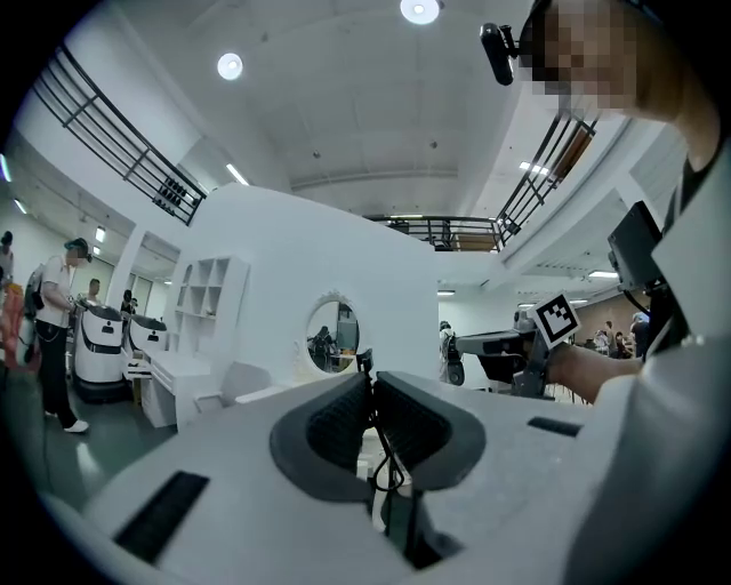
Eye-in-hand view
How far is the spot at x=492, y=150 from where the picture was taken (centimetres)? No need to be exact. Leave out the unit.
274
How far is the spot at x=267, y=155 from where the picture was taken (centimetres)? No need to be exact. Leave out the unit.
382
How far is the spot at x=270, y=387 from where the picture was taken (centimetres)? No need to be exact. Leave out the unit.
116
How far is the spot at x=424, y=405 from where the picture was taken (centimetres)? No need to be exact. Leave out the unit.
7
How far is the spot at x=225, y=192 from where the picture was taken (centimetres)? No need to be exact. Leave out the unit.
231
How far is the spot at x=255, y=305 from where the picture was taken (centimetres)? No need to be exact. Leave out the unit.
152
